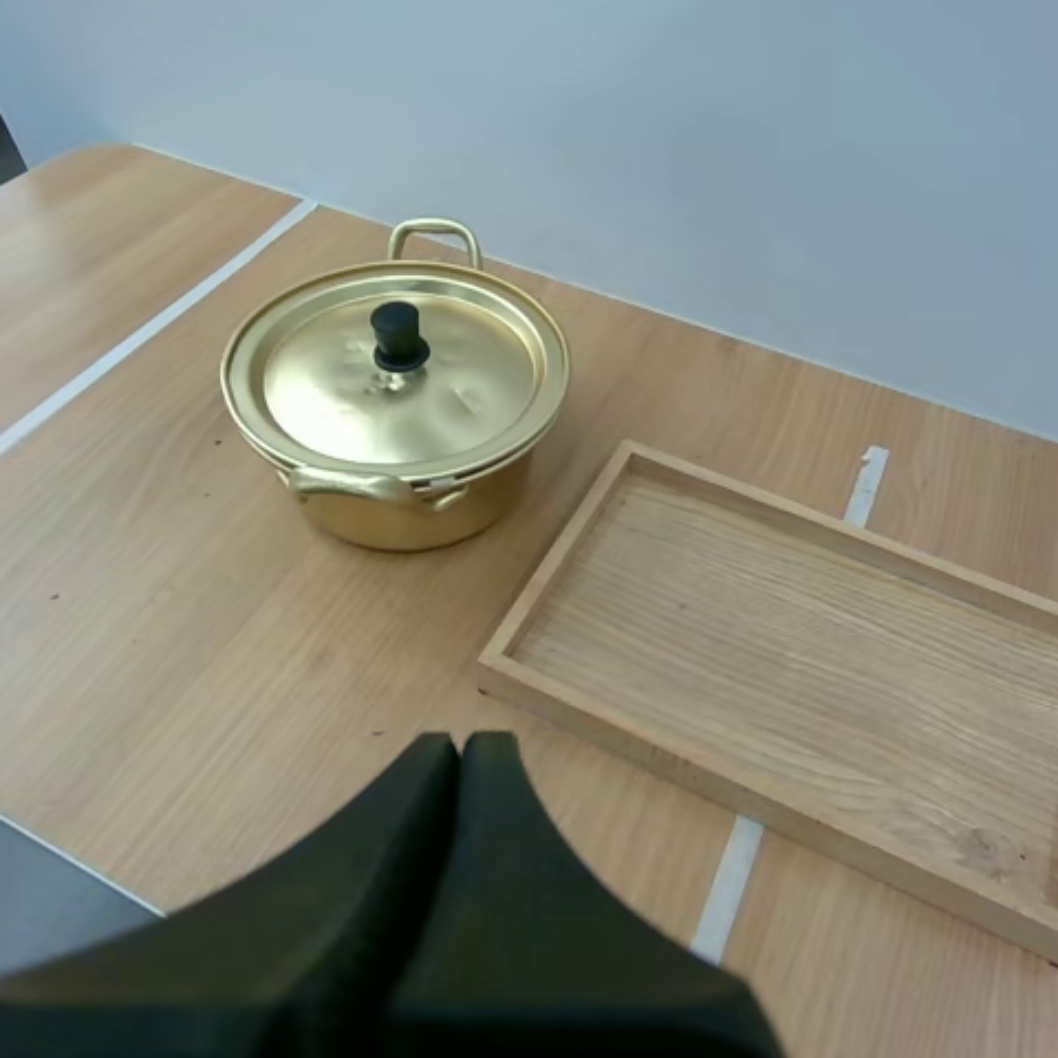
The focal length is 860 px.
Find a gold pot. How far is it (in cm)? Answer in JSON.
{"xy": [402, 384], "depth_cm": 41.1}
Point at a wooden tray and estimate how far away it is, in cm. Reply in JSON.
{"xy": [887, 704], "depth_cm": 38.8}
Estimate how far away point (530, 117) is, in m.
0.524
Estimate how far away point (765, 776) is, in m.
0.350
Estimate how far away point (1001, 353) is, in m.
0.496
